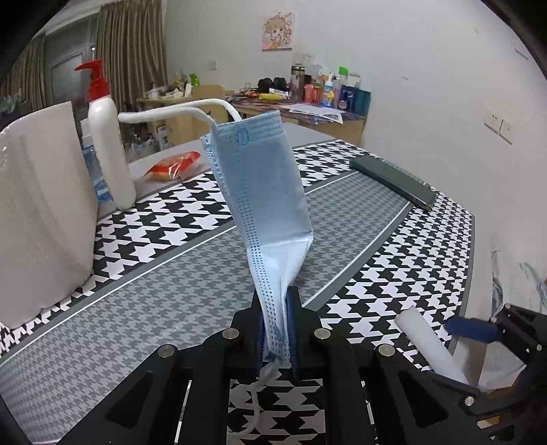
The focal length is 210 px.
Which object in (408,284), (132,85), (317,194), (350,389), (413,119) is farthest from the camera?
(132,85)

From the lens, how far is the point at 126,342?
112 mm

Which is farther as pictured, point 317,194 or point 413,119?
point 413,119

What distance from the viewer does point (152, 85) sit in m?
2.142

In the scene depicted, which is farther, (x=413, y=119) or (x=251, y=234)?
(x=413, y=119)

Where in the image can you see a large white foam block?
(40, 212)

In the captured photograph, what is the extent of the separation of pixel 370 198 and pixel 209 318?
0.249 metres

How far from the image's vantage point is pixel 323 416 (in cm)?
9.1

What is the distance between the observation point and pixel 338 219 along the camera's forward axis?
0.745ft

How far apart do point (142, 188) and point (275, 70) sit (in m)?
1.421

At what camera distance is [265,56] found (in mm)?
1107

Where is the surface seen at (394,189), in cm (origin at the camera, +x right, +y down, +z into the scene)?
(18.9, -7.8, 28.8)

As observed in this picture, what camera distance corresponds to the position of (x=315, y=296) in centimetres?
15.6

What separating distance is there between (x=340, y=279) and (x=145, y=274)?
6.63 inches

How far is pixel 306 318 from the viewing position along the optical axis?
0.090 m

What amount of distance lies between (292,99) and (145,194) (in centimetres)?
105.4

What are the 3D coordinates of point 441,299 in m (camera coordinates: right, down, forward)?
(0.165, 0.060, 0.153)

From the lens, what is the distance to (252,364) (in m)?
0.066
